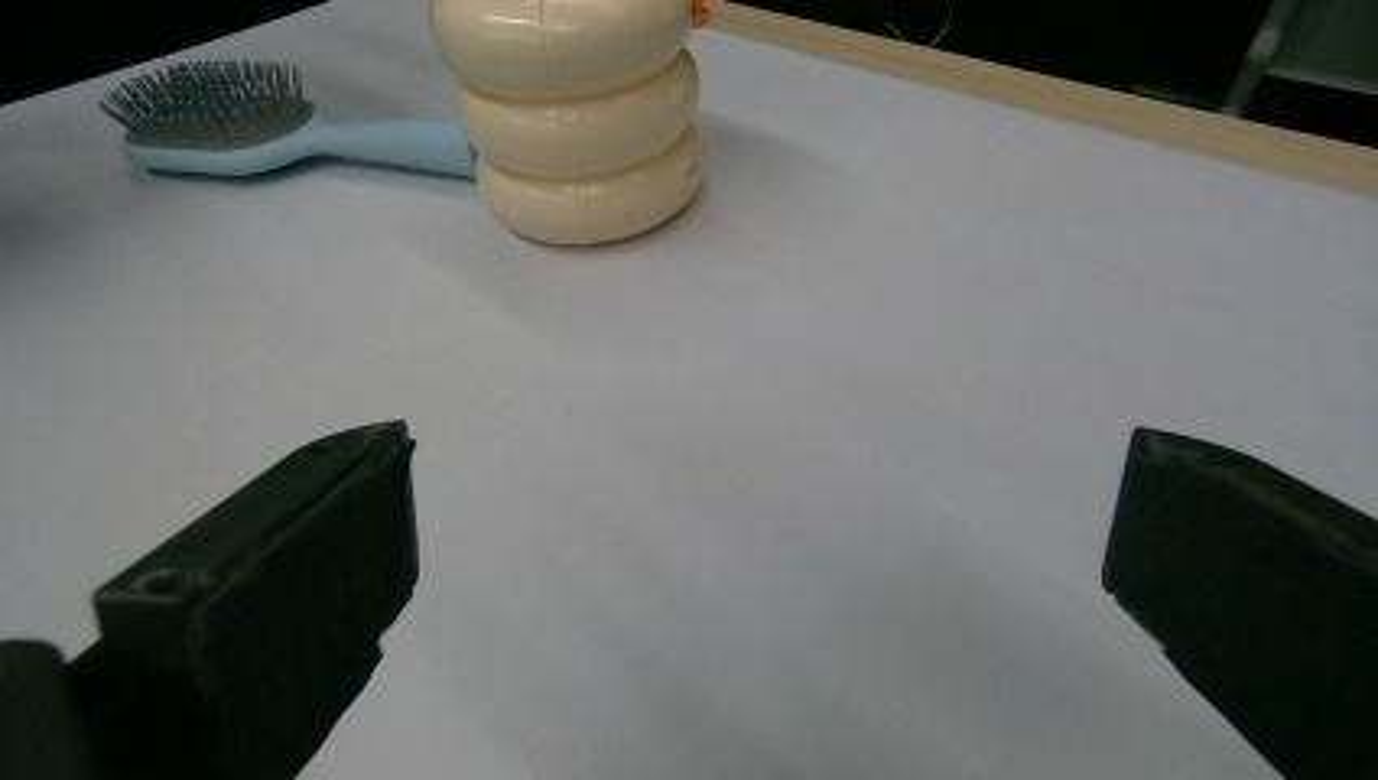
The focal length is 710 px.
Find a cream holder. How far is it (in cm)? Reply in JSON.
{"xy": [576, 73], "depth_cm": 24.9}
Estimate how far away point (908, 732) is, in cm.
16.4
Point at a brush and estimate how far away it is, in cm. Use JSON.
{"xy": [216, 118], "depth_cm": 37.9}
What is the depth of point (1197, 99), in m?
1.348
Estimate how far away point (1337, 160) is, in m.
0.344
